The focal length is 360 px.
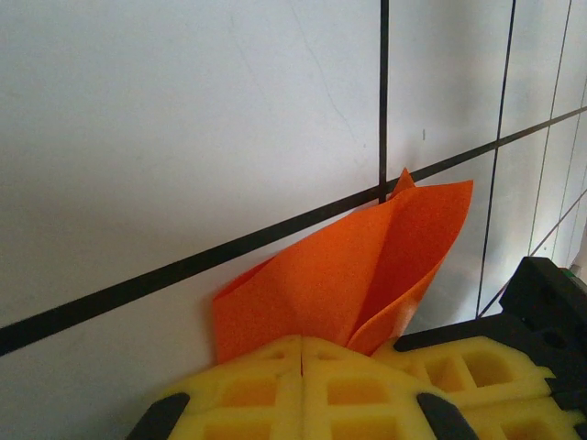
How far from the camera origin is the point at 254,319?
80 millimetres

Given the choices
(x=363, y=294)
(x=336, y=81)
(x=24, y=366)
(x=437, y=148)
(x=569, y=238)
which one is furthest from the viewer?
(x=569, y=238)

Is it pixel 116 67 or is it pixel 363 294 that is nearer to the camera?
pixel 116 67

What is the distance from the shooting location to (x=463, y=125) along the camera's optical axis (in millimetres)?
141

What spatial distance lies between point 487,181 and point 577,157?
0.245 metres

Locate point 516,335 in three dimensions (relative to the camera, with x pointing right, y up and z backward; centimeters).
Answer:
(6.5, -3.3, -10.4)

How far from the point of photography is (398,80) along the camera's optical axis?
0.339 feet

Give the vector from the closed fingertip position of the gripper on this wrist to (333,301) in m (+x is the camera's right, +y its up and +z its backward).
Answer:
(0.010, 0.013, -0.003)

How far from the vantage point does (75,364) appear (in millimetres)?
56

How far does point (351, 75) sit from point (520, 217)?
0.198m

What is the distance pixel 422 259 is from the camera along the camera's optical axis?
0.111m

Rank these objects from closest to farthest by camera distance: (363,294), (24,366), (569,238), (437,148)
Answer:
1. (24,366)
2. (363,294)
3. (437,148)
4. (569,238)

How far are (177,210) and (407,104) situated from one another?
0.260 feet

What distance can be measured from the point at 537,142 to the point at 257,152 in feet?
0.732

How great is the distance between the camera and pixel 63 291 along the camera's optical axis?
5.3 centimetres

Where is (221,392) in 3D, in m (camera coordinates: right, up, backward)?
(-0.013, -0.032, -0.067)

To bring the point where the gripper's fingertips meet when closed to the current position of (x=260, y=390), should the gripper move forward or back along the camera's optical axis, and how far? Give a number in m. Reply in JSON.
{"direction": "back", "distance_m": 0.021}

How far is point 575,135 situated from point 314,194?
1.098ft

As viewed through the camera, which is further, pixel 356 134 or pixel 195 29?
pixel 356 134

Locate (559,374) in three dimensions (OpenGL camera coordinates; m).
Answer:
(0.070, -0.040, -0.093)

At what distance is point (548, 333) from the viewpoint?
10.6 centimetres

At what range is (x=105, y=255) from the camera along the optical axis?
0.056m

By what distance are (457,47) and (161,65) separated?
10.9 cm

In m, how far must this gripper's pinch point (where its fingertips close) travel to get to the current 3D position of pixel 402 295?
0.036

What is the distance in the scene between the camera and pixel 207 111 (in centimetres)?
6.4

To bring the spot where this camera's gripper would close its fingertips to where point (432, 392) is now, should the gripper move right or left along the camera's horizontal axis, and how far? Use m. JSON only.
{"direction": "right", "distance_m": 0.024}
